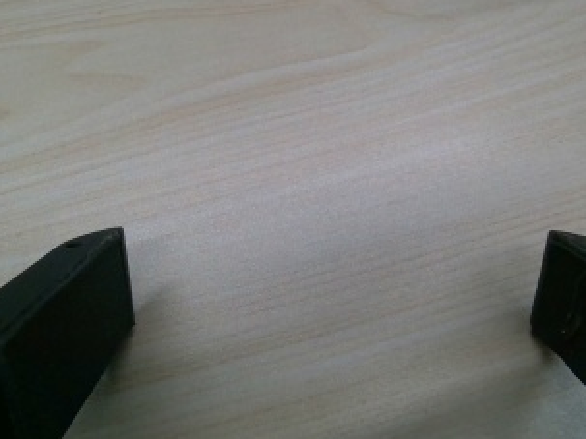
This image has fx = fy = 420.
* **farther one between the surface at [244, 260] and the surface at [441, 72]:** surface at [441, 72]
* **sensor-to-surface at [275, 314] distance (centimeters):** 10.0
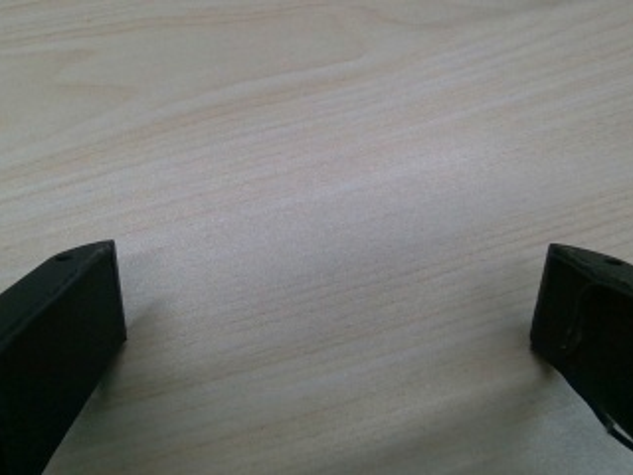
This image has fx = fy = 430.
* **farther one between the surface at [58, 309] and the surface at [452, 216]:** surface at [452, 216]
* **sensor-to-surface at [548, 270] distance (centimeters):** 8.5
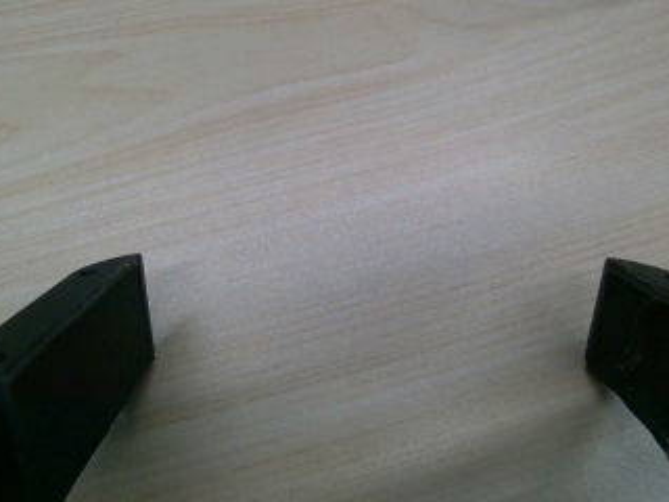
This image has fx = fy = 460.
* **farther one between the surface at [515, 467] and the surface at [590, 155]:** surface at [590, 155]
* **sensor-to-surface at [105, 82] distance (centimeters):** 13.4
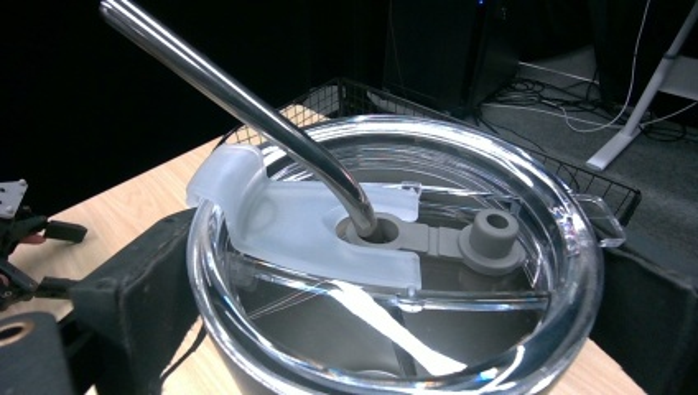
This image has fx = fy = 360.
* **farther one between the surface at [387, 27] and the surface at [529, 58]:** surface at [529, 58]
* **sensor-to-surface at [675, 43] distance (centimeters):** 134.3
